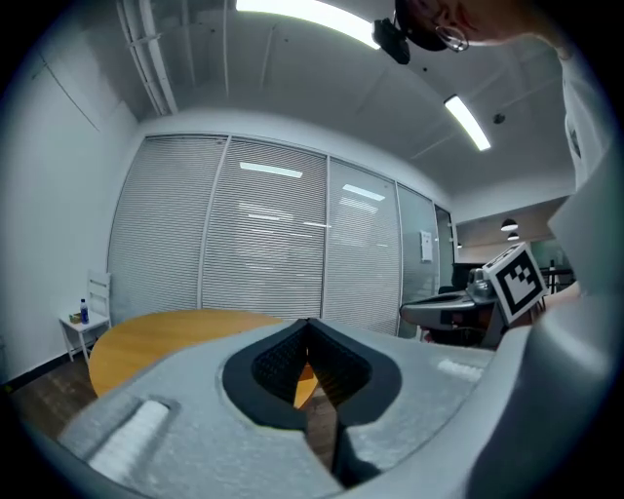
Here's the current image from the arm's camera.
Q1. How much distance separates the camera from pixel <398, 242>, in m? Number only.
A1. 1.759

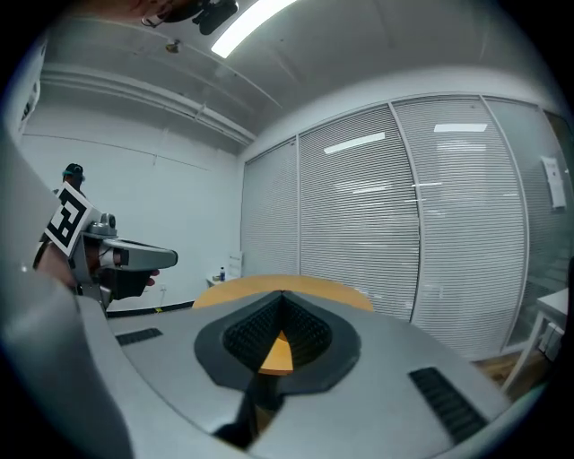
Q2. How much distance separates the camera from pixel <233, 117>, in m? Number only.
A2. 2.065

